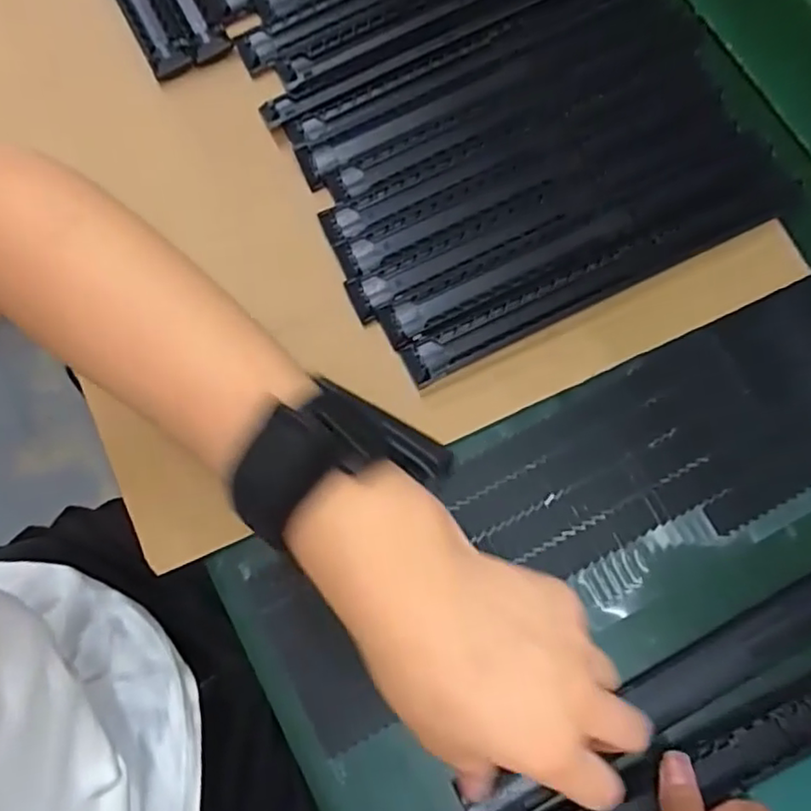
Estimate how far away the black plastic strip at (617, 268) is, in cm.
34.2
